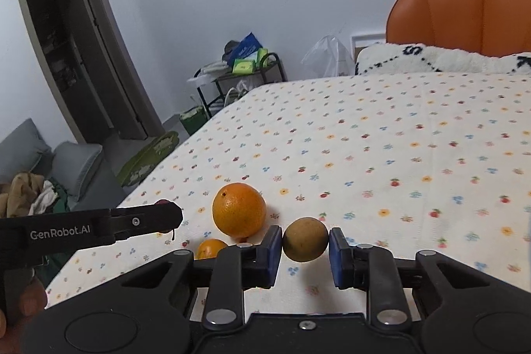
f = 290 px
Question: If this were one lens of a stereo pair, which would show the larger disparity between left and right images: the brown round fruit @ (305, 239) or the large orange @ (239, 208)?
Answer: the brown round fruit

Question: To touch the brown round fruit @ (305, 239), would the camera have to travel farther than the large orange @ (239, 208) is from it?
Answer: no

